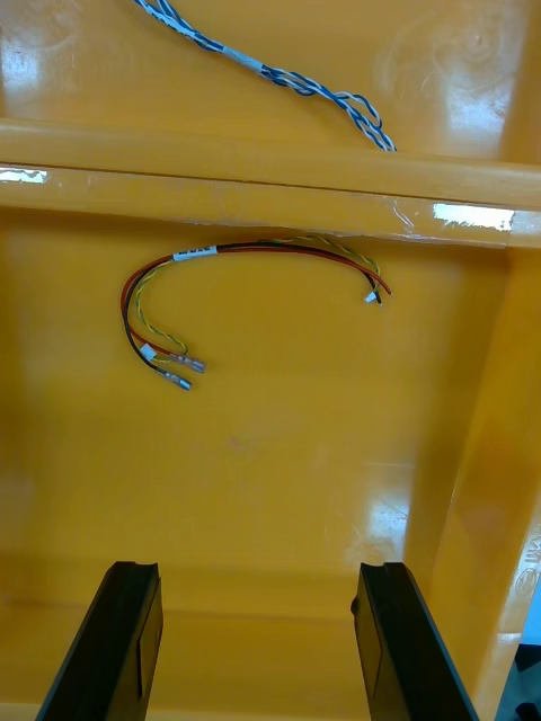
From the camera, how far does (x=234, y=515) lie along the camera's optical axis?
0.291 meters

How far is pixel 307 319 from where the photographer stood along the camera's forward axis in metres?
0.250

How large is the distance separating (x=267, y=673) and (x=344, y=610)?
6.8 cm

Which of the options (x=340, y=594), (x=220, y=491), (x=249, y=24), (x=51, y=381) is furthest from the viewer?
(x=340, y=594)

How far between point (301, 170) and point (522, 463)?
18.8cm

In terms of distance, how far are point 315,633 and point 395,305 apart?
234 millimetres

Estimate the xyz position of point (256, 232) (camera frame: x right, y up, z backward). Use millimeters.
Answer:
(-2, 67, -235)

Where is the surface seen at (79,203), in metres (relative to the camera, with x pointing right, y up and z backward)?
(-0.071, 0.061, -0.173)

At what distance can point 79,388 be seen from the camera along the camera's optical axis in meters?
0.264

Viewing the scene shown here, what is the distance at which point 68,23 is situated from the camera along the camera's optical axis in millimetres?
207

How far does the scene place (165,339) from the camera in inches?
10.01

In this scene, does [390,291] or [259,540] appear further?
[259,540]

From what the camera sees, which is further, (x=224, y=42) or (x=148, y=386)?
(x=148, y=386)

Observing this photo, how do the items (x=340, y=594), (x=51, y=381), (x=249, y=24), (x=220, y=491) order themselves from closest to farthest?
(x=249, y=24), (x=51, y=381), (x=220, y=491), (x=340, y=594)

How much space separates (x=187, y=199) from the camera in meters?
0.172

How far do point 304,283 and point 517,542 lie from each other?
179mm

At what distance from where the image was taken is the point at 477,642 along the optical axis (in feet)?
0.851

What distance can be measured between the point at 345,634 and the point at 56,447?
23.5 centimetres

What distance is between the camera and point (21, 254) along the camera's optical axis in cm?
24.0

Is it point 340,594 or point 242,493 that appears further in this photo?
point 340,594

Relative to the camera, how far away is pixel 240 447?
27.6 centimetres

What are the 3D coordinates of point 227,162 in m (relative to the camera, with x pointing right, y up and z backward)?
(-0.013, 0.074, -0.167)

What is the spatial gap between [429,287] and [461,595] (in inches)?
7.64
